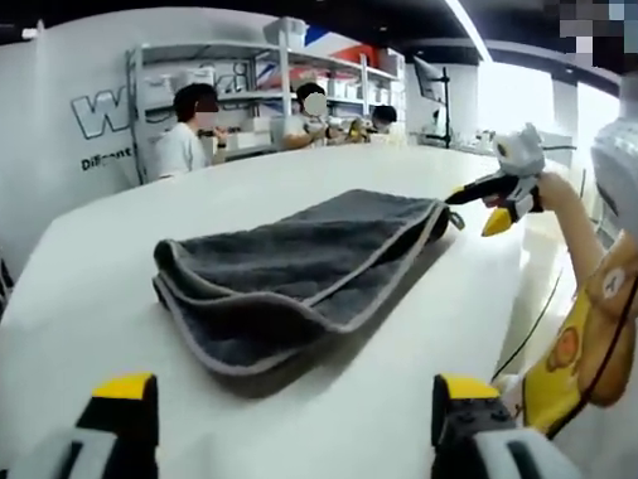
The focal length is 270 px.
- please estimate depth for the white table @ (327, 434)
Answer in centimetres.
- 12.4 cm
- Need depth of the grey towel @ (295, 264) from the camera. Answer in centimetres.
- 23.1 cm
- What distance is the surface at (155, 114) from the camera at, in centimetres?
- 208.2 cm
- depth from camera for the surface at (323, 371)
Answer in centimetres.
- 16.9 cm
- Quick one: the surface at (450, 231) or the surface at (366, 342), which is farther out from the camera?
- the surface at (450, 231)
